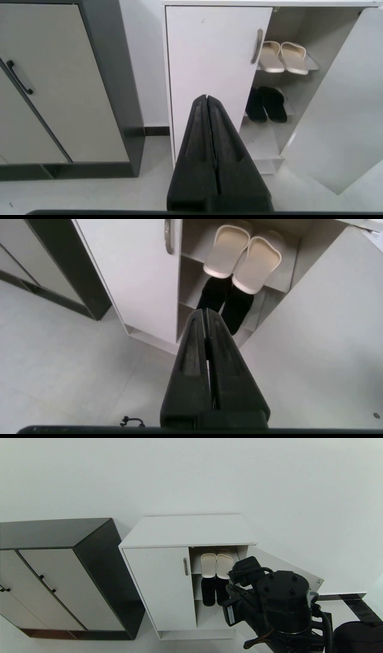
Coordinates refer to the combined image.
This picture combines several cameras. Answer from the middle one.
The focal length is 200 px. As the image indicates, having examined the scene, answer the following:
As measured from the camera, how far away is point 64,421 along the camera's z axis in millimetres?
804

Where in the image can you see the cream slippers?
(258, 265)

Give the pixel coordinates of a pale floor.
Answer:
(72, 362)

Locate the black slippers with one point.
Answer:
[238,308]
